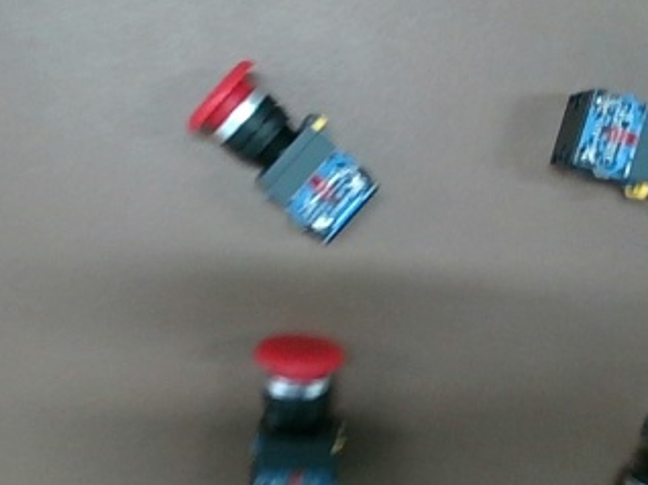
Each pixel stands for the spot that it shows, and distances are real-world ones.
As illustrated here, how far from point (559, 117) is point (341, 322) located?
0.134 meters

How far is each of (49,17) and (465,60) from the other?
7.17 inches

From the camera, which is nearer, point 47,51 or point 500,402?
point 47,51

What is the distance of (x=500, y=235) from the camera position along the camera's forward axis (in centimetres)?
36.0

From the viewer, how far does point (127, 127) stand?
341 mm

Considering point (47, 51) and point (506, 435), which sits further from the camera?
point (506, 435)

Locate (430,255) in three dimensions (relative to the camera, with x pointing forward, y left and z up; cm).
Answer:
(35.9, -4.8, -0.6)

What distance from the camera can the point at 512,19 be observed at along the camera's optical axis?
0.349 meters

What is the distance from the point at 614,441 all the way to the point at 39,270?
27.5 centimetres

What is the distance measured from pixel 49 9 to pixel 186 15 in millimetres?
59

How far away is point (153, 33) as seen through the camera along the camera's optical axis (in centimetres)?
33.7

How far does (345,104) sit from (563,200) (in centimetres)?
10.8

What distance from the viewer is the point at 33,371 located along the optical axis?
1.144ft

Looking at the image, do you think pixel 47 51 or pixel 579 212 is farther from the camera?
pixel 579 212

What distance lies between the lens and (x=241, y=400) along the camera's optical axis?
1.177 ft

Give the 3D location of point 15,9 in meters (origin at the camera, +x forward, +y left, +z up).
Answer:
(0.330, 0.133, 0.100)

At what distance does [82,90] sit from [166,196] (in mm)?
58

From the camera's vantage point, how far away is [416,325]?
36.2cm

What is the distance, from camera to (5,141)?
1.103ft

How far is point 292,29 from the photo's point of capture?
0.342m

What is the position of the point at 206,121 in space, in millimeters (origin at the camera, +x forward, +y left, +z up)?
(315, 47, 49)
